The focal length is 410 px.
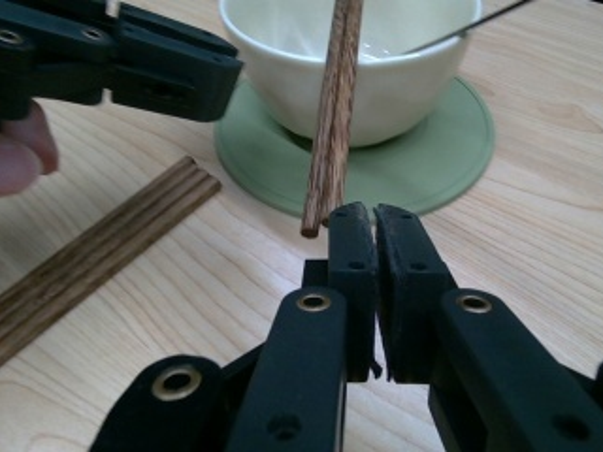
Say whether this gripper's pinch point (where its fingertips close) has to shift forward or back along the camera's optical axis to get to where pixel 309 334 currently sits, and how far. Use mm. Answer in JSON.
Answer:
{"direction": "back", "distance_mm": 48}

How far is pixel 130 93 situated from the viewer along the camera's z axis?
0.443 ft

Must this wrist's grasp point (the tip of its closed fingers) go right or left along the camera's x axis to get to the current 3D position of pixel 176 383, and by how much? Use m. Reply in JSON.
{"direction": "left", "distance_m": 0.036}

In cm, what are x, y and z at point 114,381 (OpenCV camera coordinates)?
(-6.8, 5.7, 15.5)

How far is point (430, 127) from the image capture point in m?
0.225

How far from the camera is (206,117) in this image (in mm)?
152

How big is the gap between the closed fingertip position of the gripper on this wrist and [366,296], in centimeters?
3.7

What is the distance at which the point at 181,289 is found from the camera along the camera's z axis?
178mm

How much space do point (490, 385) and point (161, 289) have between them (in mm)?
152

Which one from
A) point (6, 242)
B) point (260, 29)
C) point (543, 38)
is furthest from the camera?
point (543, 38)

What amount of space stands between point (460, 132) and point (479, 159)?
0.85 inches

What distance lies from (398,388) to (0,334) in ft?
0.498

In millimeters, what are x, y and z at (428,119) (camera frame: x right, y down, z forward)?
(73, -61, 230)

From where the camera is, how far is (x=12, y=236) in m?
0.203

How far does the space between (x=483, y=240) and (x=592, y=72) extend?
0.177 m

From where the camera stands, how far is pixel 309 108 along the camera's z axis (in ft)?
0.586

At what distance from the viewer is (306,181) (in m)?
0.205

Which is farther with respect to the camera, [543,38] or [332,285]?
[543,38]

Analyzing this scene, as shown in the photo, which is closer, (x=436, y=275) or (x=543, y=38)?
(x=436, y=275)

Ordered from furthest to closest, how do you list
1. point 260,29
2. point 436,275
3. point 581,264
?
point 260,29 → point 581,264 → point 436,275

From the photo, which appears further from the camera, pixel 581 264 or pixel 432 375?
pixel 581 264

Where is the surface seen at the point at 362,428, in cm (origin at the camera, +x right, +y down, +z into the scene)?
(2.1, 6.9, 13.8)

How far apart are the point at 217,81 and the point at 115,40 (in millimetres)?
32

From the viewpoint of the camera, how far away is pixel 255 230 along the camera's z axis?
0.194 meters

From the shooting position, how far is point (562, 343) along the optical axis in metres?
0.149

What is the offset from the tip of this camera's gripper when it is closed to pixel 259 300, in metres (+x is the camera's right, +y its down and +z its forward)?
(-0.036, 0.024, 0.060)

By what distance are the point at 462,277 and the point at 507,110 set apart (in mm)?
128
